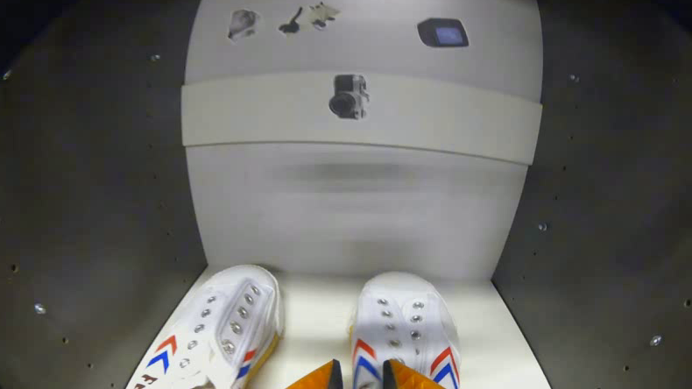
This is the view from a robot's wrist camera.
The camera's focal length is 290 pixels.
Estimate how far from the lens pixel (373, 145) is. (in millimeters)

Pixel (373, 145) sits about 242 mm away.

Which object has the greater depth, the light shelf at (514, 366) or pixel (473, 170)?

Pixel (473, 170), I'd say.

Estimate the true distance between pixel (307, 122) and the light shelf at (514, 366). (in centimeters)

Estimated: 28.4 cm.

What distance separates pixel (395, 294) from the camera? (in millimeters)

Roughly 212 mm from the viewpoint.

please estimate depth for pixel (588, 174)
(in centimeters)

15.3 cm.

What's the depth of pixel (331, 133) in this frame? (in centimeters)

About 24.0 cm.

